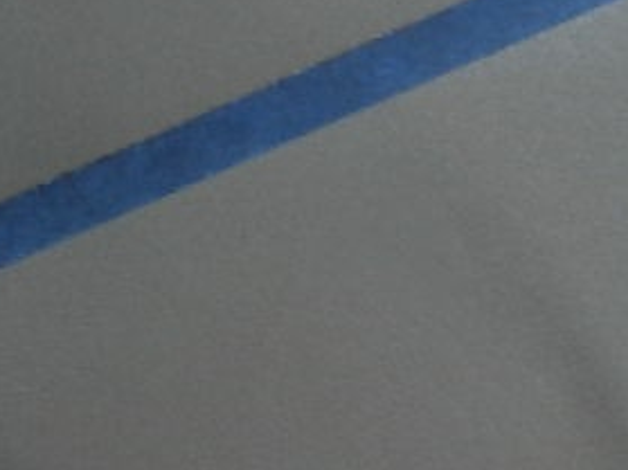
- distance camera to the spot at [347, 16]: 172 millimetres.
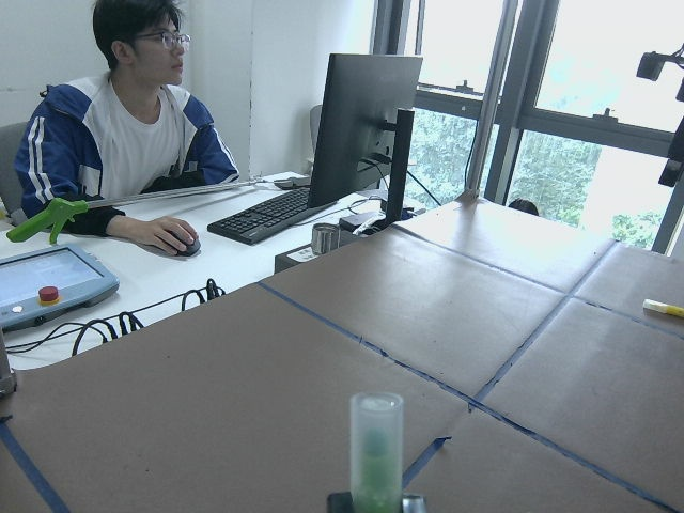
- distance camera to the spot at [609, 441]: 568 millimetres.
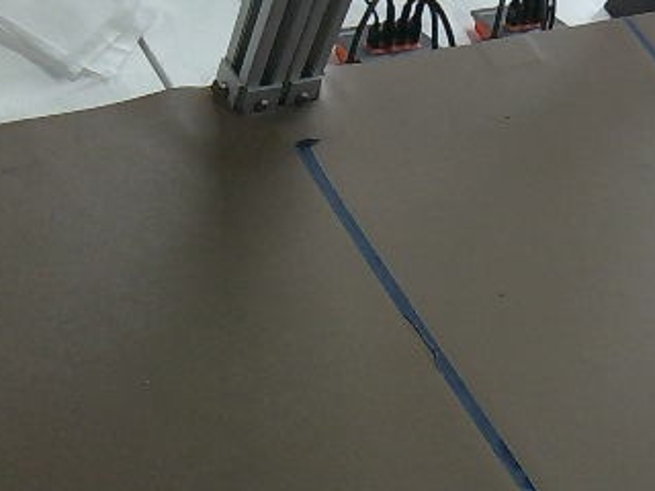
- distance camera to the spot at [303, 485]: 509 millimetres.
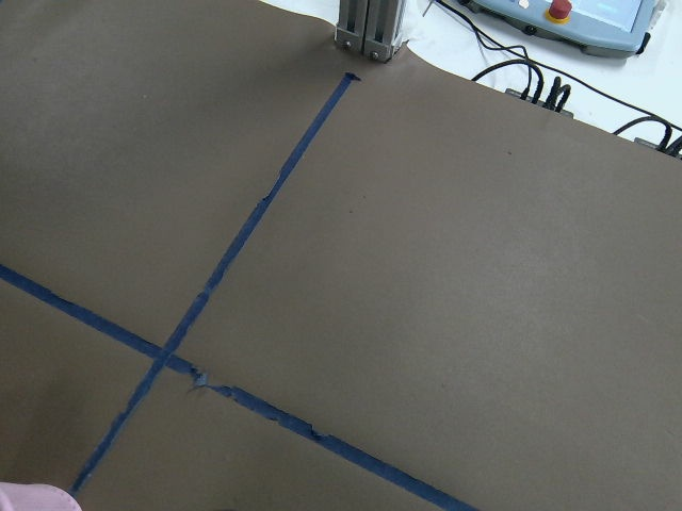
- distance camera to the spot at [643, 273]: 439 millimetres.
